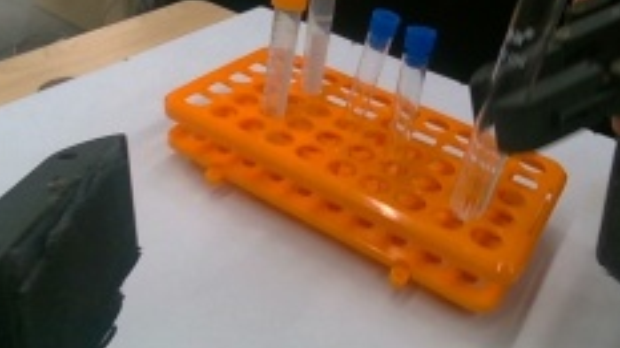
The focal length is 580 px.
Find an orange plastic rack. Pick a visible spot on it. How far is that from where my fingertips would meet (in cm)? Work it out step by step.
Where the fingertips would meet: pixel (359, 167), depth ~ 11.2 cm
Orange plastic rack: pixel (315, 160), depth ~ 34.9 cm
Forward = object depth - fingertip depth = 34.9 - 11.2 = 23.7 cm
Right of the fingertips ~ -0.6 cm
Down from the fingertips ~ 0.0 cm
Straight-line distance = sqrt(forward**2 + right**2 + down**2) = sqrt(23.7**2 + (-0.6)**2 + 0.0**2) = 23.7 cm
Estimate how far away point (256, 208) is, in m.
0.37
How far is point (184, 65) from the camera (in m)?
0.53
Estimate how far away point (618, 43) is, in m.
0.23
